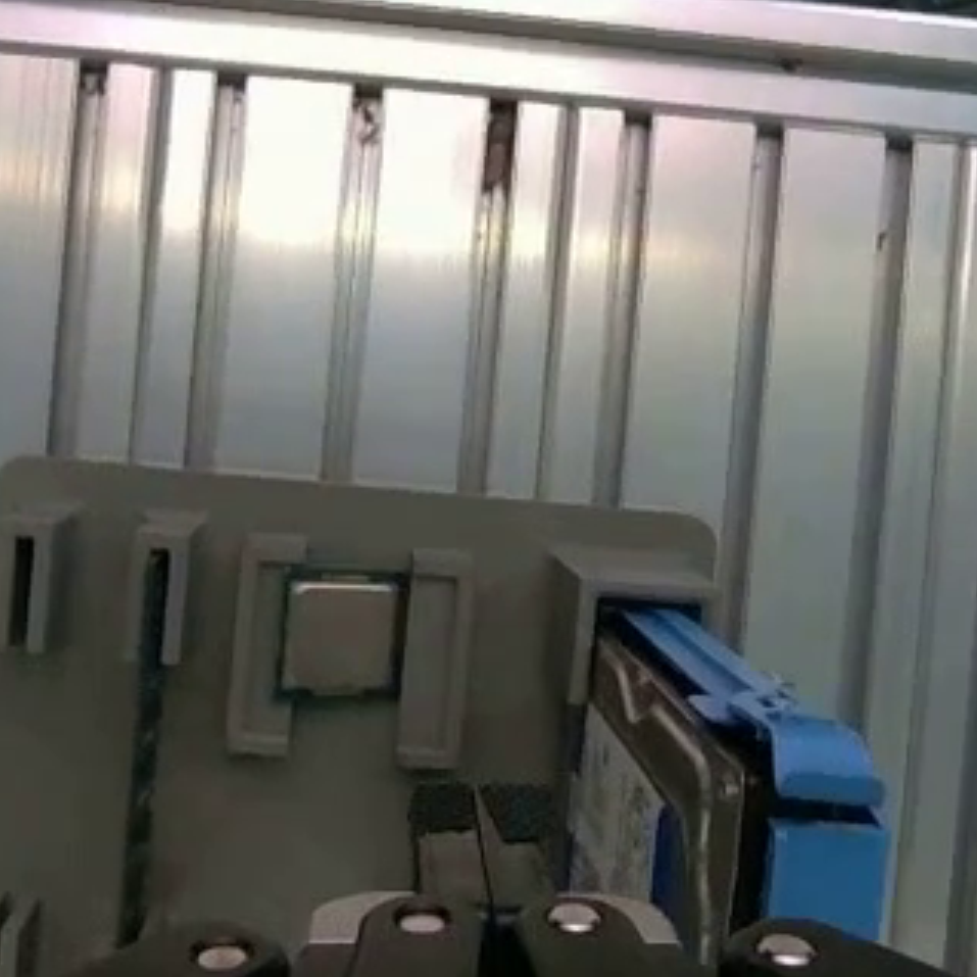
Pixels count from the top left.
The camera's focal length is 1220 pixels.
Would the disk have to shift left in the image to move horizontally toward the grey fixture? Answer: yes
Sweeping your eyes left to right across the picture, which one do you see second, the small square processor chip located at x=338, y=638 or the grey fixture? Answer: the small square processor chip
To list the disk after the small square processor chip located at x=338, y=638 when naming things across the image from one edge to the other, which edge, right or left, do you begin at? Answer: left
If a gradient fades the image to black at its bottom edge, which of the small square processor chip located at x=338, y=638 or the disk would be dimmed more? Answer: the disk
